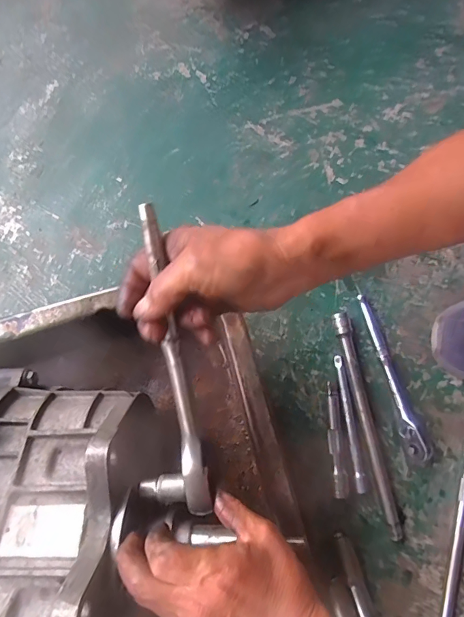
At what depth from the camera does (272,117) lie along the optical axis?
1.830ft

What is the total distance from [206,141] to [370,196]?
334mm

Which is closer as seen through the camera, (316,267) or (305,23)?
(316,267)

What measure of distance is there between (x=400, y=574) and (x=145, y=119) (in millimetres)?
626

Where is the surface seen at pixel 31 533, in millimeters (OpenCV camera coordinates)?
(-147, 166, 308)

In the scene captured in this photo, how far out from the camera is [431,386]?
1.595 ft

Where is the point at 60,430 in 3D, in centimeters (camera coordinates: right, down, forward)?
(-14.0, 10.1, 34.4)

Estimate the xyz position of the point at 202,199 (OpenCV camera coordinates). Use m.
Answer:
(-0.038, -0.140, 0.539)

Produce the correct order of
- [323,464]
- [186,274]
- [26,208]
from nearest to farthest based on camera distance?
[186,274], [323,464], [26,208]

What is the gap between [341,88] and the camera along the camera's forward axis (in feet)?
1.865

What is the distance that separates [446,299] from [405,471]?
21.0cm

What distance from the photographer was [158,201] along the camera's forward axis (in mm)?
540

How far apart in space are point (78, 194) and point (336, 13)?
431 millimetres

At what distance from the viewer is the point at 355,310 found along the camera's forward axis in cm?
50.7

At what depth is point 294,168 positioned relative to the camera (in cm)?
54.7

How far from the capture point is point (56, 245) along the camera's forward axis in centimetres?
53.4

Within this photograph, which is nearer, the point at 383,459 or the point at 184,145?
the point at 383,459

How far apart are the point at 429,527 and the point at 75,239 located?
0.536m

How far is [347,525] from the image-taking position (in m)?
0.458

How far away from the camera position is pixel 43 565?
29.4 centimetres

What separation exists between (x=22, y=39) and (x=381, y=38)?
1.642 feet

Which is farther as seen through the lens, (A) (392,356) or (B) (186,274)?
(A) (392,356)

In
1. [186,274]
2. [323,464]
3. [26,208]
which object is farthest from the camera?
[26,208]
